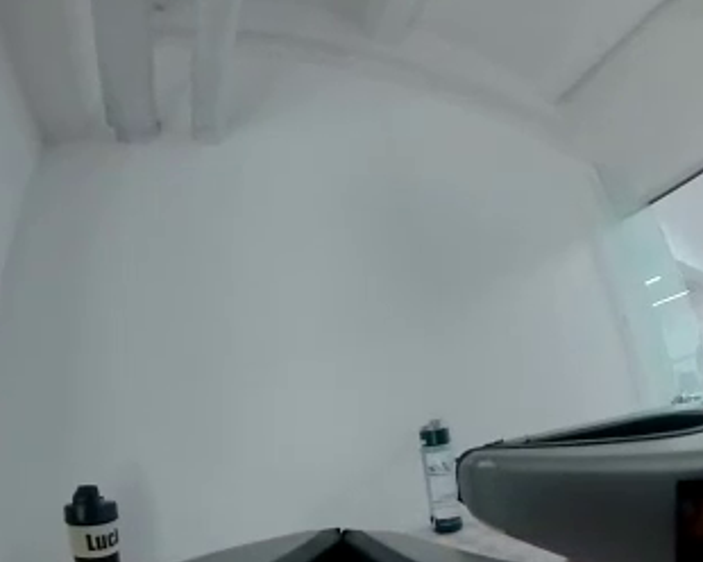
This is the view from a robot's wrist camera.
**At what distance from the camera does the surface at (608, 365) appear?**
The distance from the camera to the surface at (608, 365) is 118.8 centimetres.

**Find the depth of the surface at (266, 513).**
In camera coordinates, the surface at (266, 513) has a depth of 60.0 centimetres.

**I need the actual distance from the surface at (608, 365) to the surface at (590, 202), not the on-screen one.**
The actual distance between the surface at (608, 365) and the surface at (590, 202) is close to 95.7 centimetres.

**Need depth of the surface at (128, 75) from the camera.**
The z-distance from the camera to the surface at (128, 75) is 74.1 centimetres.

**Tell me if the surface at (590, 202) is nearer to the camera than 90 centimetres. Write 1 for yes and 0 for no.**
0

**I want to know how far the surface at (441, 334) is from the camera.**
Looking through the camera, the surface at (441, 334) is about 94.5 centimetres away.

